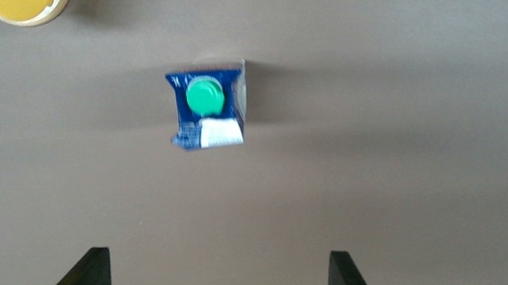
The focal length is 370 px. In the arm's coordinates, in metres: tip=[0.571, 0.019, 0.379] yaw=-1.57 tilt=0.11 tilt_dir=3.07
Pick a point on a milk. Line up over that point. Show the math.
Milk: at (208, 105)
Spot straight below the gripper: (238, 122)
Offset right in the image ≈ -0.021 m
Offset up in the image ≈ 0.051 m
Image right, in the arm's axes = (cos(yaw), sin(yaw)) = (cos(-1.57), sin(-1.57)) = (0.001, -1.000)
Image up, in the arm's axes = (-sin(yaw), cos(yaw)) = (1.000, 0.001)
Move = offset right × image right + offset up × image up = -0.021 × (0.001, -1.000) + 0.051 × (1.000, 0.001) = (0.051, 0.021) m
New position = tip + move = (0.571, 0.019) + (0.051, 0.021) = (0.622, 0.040) m
Distance to move = √(0.051² + 0.021²) = 0.055 m
Lined up to begin with (within 0.02 m)? 0.055 ≥ 0.02, so no
